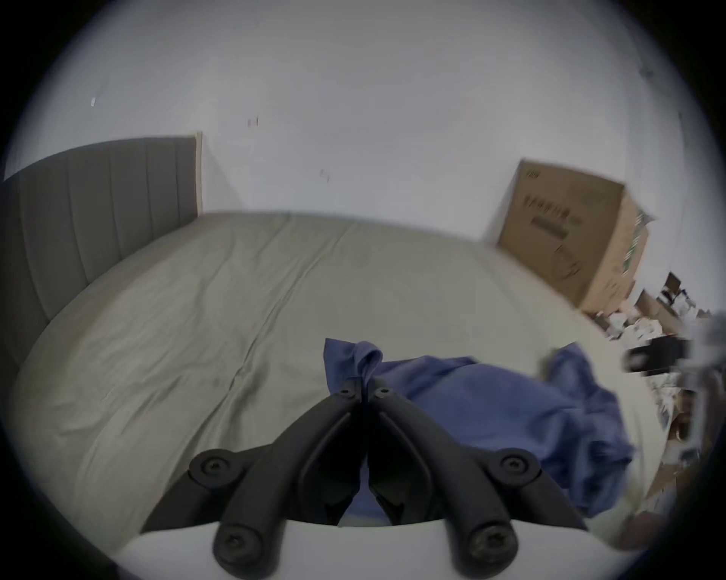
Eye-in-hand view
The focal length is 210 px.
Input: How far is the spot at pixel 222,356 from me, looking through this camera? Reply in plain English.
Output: About 0.208 m from the camera.
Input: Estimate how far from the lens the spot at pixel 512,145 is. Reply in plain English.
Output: Somewhere near 0.739 m.
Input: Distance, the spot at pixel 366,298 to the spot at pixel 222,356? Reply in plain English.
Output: I'd say 0.243 m.
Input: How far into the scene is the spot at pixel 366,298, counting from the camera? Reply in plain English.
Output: About 0.372 m from the camera.
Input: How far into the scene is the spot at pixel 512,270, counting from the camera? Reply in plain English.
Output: The camera is 0.757 m from the spot at pixel 512,270.
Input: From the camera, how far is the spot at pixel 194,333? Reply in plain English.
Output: Roughly 0.223 m.
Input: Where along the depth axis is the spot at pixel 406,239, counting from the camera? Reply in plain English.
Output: Close to 0.764 m.
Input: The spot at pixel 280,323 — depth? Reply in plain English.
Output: It's 0.278 m away.
